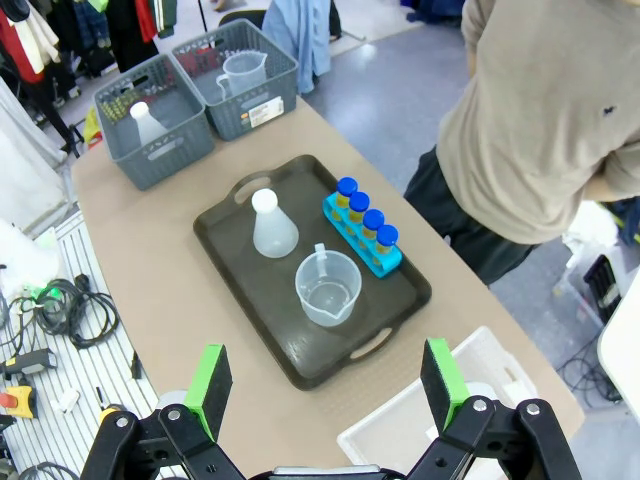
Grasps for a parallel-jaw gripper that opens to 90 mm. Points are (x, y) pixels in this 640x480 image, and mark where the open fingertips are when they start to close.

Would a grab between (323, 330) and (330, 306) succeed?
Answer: Yes

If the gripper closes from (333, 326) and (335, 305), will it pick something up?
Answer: Yes

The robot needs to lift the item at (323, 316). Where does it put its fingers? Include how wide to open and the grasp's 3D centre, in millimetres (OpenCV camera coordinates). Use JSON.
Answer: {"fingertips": [[299, 313], [357, 313]], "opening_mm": 88, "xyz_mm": [12, 100, 540]}

